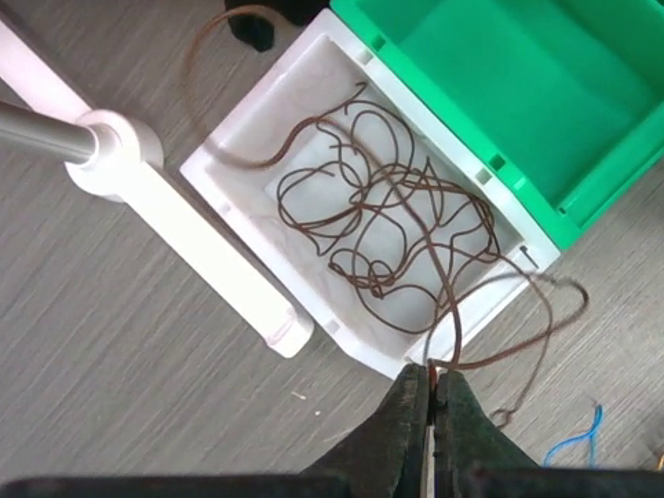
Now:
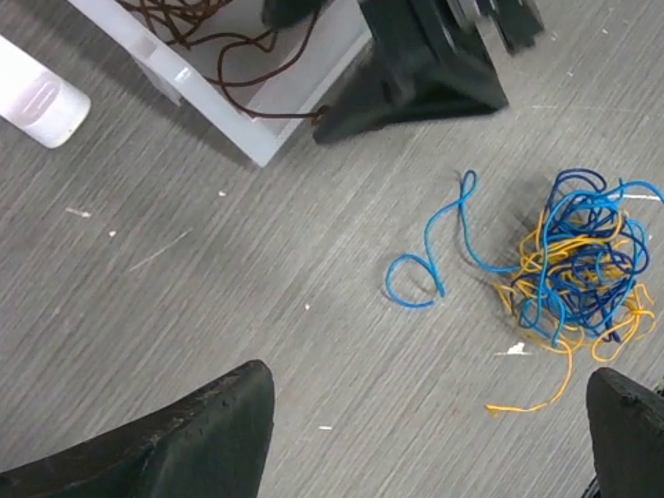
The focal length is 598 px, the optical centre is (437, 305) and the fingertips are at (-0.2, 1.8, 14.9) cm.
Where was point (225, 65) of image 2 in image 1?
[405, 315]
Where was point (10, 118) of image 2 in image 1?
[263, 340]
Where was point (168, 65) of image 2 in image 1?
[344, 339]
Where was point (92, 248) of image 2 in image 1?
[304, 421]
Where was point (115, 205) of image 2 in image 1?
[321, 394]
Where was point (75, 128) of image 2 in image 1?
[299, 348]
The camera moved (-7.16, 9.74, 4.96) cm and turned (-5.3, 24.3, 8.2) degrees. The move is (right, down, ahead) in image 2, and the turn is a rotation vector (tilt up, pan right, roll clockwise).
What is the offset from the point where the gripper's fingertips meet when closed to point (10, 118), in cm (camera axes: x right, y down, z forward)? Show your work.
Match in image 1: (263, 340)
Lens distortion: small
With the camera's turn undone = (263, 340) rotated by (5.3, -24.3, -8.2) degrees = (-67, 338)
Parallax in y = 338 - 118 = 220 px
Pixels from centre = 338 - 305 = 33 px
Depth = (focal length * move down - pixels from centre * move ahead) / parallax = (598 * 9.74 - 33 * 4.96) / 220 = (5824.52 - 163.68) / 220 = 5660.84 / 220 = 25.7 cm
Right of the camera: about -18.6 cm
Down from the camera: about -8.1 cm
Offset = (right, down, depth) - fingertips = (-18.6, -8.1, 25.7) - (-0.2, 1.8, 14.9) = (-18.4, -9.9, 10.8) cm
Between the fingers? no
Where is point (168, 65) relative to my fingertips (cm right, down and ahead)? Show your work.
Match in image 1: (344, 339)
Lens distortion: small
With the camera's turn undone = (344, 339) rotated by (5.3, -24.3, -8.2) degrees = (51, 320)
Parallax in y = 320 - 65 = 255 px
Pixels from centre = 320 - 305 = 15 px
Depth = (focal length * move down - pixels from centre * move ahead) / parallax = (598 * 9.74 - 15 * 4.96) / 255 = (5824.52 - 74.4) / 255 = 5750.12 / 255 = 22.5 cm
Right of the camera = (x - centre x) * depth / focal length = (168 - 437) * 22.5 / 598 = -10.1 cm
Down from the camera = (y - centre y) * depth / focal length = (65 - 305) * 22.5 / 598 = -9.0 cm
Offset = (right, down, depth) - fingertips = (-10.1, -9.0, 22.5) - (-0.2, 1.8, 14.9) = (-9.9, -10.8, 7.6) cm
Between the fingers? no
